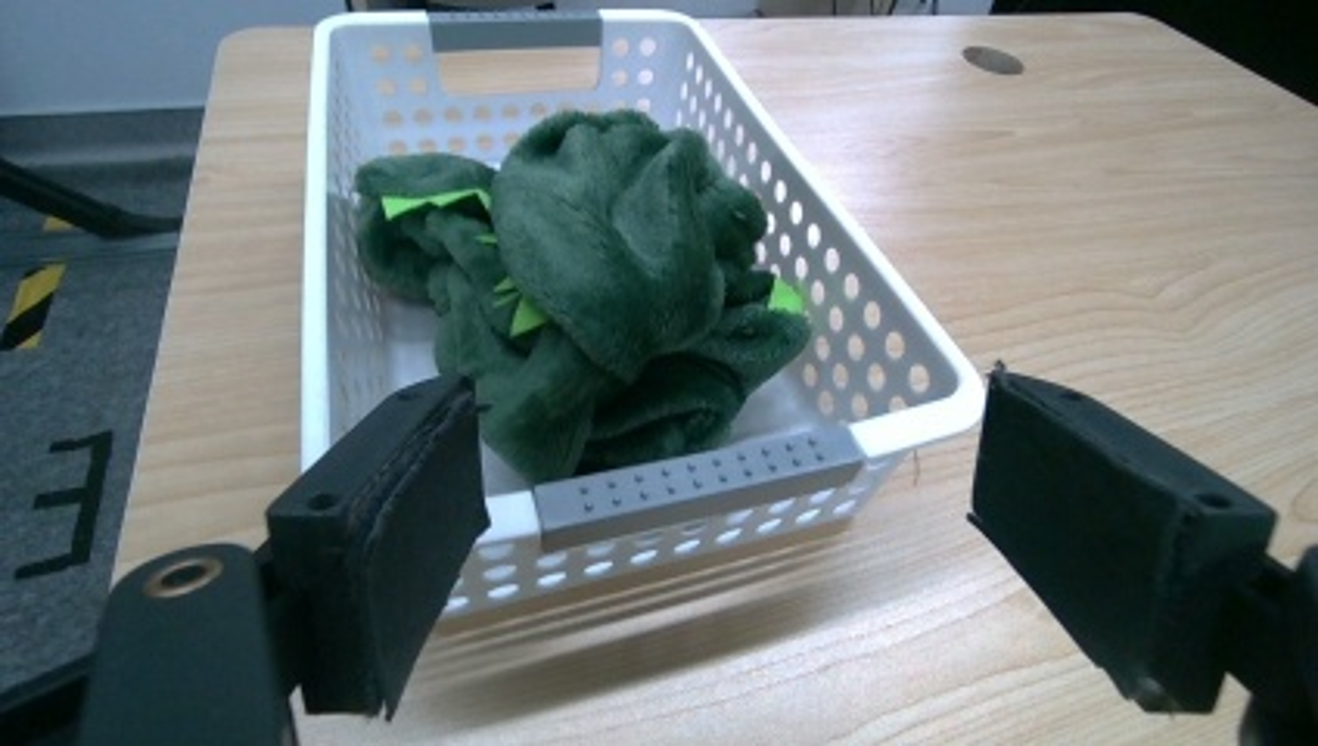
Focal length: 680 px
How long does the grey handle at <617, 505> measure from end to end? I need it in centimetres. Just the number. 7.8
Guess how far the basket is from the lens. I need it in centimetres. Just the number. 22.2
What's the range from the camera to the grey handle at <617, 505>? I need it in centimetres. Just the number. 14.9
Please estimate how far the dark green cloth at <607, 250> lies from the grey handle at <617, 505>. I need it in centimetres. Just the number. 6.5
